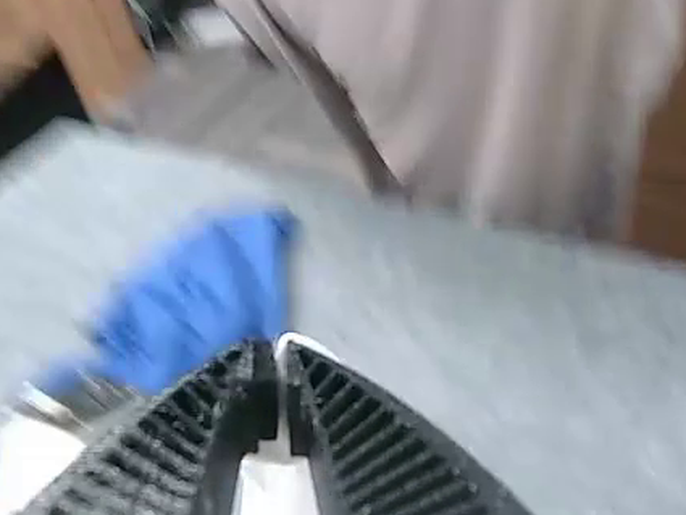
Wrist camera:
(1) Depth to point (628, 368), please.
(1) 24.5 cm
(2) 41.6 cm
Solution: 2
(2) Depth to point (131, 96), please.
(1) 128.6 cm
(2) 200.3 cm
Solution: 2
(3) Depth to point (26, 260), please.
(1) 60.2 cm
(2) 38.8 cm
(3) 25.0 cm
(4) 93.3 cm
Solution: 1
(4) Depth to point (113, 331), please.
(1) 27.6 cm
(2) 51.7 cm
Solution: 2
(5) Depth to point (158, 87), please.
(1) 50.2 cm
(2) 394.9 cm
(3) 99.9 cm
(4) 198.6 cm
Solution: 4
